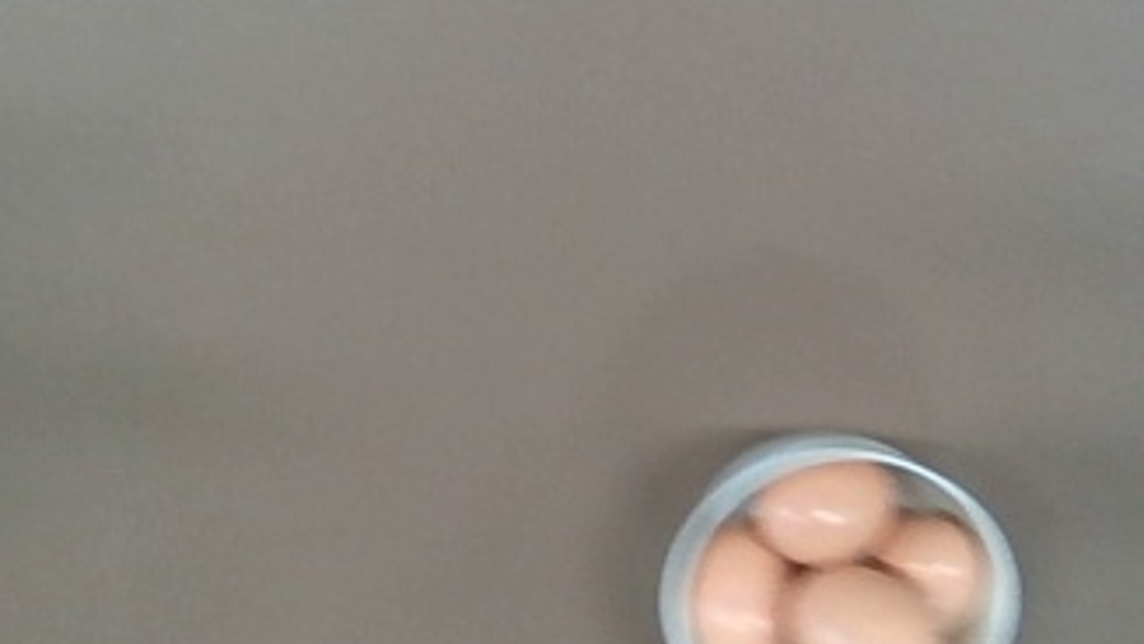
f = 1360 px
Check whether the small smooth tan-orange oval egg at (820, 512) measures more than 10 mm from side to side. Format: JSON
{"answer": true}
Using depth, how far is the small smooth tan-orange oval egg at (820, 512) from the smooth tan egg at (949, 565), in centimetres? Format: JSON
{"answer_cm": 5}
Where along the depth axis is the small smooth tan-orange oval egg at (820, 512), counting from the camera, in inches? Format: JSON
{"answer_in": 18}
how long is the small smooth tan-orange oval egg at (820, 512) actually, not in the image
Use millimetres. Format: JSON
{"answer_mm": 52}
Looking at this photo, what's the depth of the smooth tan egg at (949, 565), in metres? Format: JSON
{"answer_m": 0.48}
